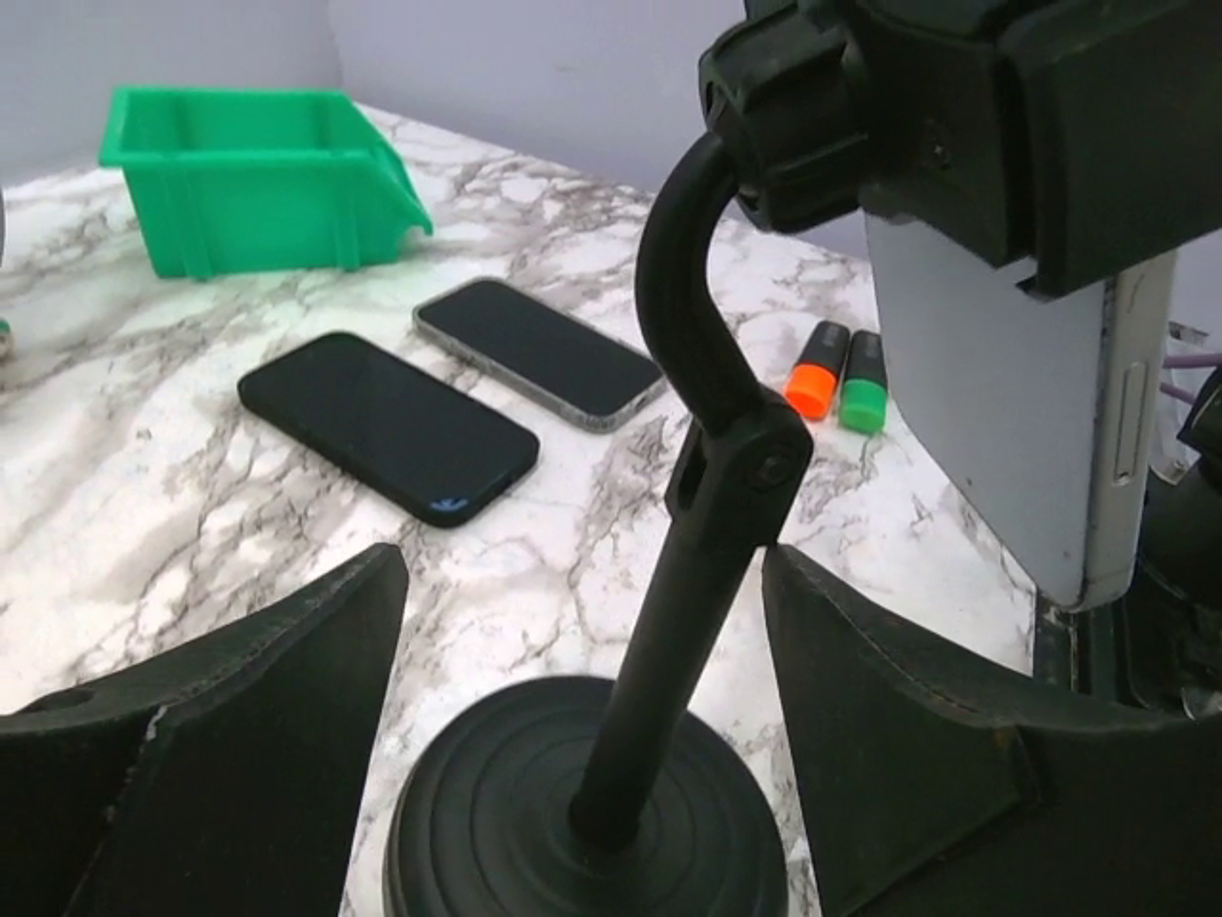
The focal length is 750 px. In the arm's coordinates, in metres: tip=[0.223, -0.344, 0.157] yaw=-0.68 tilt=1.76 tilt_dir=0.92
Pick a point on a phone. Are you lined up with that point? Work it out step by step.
Phone: pixel (434, 449)
Going straight down, the gripper lands at: (583, 562)
Offset right in the image ≈ -0.068 m
Offset up in the image ≈ 0.184 m
Image right, in the arm's axes = (cos(yaw), sin(yaw)) = (cos(-0.68), sin(-0.68)) = (0.778, -0.629)
Image up, in the arm's axes = (-sin(yaw), cos(yaw)) = (0.629, 0.778)
Move = offset right * image right + offset up * image up = -0.068 * (0.778, -0.629) + 0.184 * (0.629, 0.778) = (0.063, 0.186) m
Goal = tip + move = (0.223, -0.344) + (0.063, 0.186) = (0.286, -0.158) m
Length of the move = sqrt(0.063^2 + 0.186^2) = 0.196 m
Lined up (within 0.02 m)? 0.196 >= 0.02, so no
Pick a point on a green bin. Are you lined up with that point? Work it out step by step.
Green bin: pixel (249, 180)
Going straight down, the gripper lands at: (583, 562)
Offset right in the image ≈ -0.206 m
Offset up in the image ≈ 0.344 m
Image right, in the arm's axes = (cos(yaw), sin(yaw)) = (cos(-0.68), sin(-0.68)) = (0.778, -0.629)
Image up, in the arm's axes = (-sin(yaw), cos(yaw)) = (0.629, 0.778)
Move = offset right * image right + offset up * image up = -0.206 * (0.778, -0.629) + 0.344 * (0.629, 0.778) = (0.056, 0.397) m
Goal = tip + move = (0.223, -0.344) + (0.056, 0.397) = (0.279, 0.053) m
Length of the move = sqrt(0.056^2 + 0.397^2) = 0.401 m
Lined up (within 0.02 m)? 0.401 >= 0.02, so no
